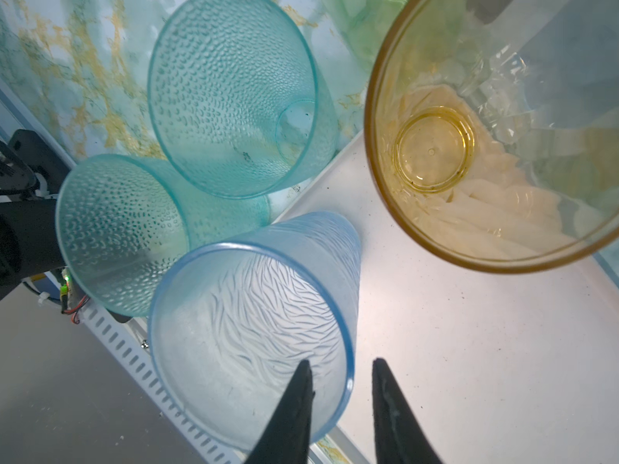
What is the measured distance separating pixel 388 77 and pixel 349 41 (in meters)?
0.165

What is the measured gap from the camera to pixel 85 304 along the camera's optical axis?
0.317 meters

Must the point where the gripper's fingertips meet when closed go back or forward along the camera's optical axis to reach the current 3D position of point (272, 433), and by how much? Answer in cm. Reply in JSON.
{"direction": "back", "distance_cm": 3.2}

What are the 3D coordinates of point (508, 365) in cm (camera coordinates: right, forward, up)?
(17.5, 21.4, -10.9)

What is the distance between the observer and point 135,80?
0.838 ft

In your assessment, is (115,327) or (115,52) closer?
(115,52)

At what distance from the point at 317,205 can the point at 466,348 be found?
178 millimetres

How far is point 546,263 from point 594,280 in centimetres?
19.1

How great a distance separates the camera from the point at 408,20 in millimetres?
73

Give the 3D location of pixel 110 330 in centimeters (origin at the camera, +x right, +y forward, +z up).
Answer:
(-22.0, 31.7, -10.3)

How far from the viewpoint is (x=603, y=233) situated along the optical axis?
68mm

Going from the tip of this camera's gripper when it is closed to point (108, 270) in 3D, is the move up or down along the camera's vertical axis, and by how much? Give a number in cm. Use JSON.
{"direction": "up", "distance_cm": 2.8}

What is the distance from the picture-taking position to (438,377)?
0.233 meters

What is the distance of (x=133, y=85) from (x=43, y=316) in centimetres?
27.4

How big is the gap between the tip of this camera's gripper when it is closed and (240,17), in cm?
13.9

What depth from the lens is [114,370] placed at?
0.326m

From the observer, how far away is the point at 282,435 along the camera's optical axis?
63mm

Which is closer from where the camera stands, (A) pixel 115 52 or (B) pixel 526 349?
(B) pixel 526 349

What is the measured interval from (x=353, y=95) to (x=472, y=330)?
21.5 centimetres

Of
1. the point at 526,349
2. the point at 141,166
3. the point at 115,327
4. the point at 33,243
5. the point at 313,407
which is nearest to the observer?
the point at 313,407

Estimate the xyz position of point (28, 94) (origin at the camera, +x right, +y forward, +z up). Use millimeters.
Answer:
(-278, 286, 127)

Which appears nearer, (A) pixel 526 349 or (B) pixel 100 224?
(B) pixel 100 224

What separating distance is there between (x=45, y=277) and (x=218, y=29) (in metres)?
0.347

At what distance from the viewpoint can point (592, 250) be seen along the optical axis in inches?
2.74

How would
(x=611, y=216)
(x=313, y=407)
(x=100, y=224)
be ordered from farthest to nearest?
(x=100, y=224)
(x=313, y=407)
(x=611, y=216)

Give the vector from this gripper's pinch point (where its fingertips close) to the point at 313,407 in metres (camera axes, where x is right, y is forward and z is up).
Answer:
(-0.008, 0.010, -0.017)

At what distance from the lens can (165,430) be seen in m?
0.326
